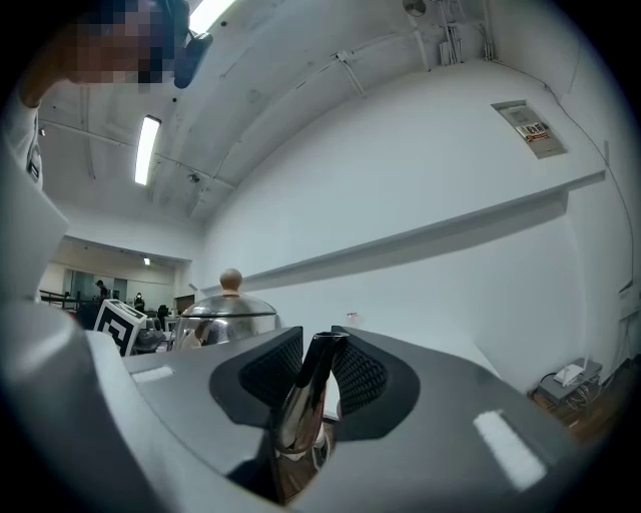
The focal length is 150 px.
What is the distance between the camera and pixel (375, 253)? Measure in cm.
96.5 cm
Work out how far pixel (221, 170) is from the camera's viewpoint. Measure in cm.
184.6 cm
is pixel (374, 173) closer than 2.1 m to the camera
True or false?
true
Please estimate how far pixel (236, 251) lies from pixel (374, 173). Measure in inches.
69.2 in
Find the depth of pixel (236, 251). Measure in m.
1.795 m
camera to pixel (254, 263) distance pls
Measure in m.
1.497 m
